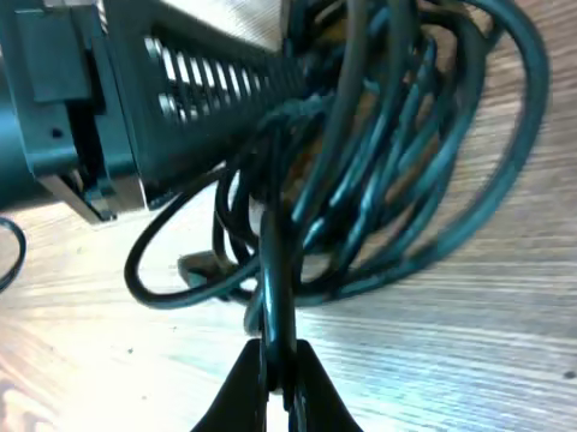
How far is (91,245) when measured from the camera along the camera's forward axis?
350 mm

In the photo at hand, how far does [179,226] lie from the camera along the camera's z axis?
264 mm

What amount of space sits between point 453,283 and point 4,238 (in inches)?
22.82

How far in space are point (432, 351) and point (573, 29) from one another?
125 mm

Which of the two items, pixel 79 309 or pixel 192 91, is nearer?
pixel 192 91

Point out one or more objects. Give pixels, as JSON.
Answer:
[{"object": "single black strand", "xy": [266, 276]}]

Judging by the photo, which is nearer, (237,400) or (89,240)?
(237,400)

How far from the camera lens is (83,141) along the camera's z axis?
124mm

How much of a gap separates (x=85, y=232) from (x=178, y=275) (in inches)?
5.77

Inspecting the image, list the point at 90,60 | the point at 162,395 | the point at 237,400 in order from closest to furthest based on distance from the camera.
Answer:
1. the point at 237,400
2. the point at 90,60
3. the point at 162,395

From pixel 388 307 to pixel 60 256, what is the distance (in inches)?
14.15

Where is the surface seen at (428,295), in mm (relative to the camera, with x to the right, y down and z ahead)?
(57, 33, 160)

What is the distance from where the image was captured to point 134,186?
136 millimetres

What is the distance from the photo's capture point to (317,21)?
0.183 m

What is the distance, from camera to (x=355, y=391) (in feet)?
0.594

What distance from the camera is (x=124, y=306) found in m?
0.313

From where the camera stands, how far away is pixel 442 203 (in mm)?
155

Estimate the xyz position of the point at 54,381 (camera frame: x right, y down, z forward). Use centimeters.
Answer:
(-25.1, 17.8, 41.0)
